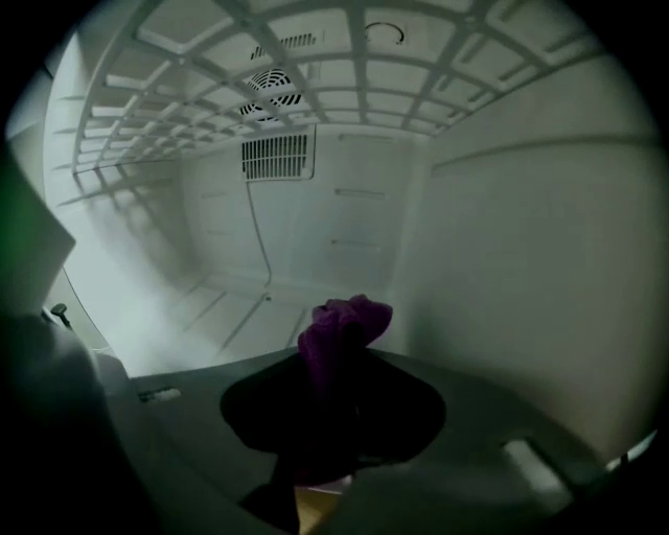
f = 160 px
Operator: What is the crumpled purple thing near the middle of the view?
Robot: A bunched-up cloth
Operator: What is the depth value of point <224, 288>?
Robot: 8.5 inches
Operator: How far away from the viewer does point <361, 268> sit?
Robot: 7.5 inches
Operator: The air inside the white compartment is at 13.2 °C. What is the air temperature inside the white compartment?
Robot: 13.2 °C
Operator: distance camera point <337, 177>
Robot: 6.0 inches
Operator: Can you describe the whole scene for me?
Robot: A wide-angle view looks into a pale, mostly empty compartment that resembles the inside of a fridge or freezer, with a wire-like grid rack across the top and vents at the back. In the foreground, dark gripper parts surround a bunched purple cloth. The corners of the picture are black.
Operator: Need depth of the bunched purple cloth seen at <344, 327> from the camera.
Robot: 3.3 inches
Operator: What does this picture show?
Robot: It shows a gripper with a purple cloth inside a nearly empty white compartment that looks like a fridge or freezer.
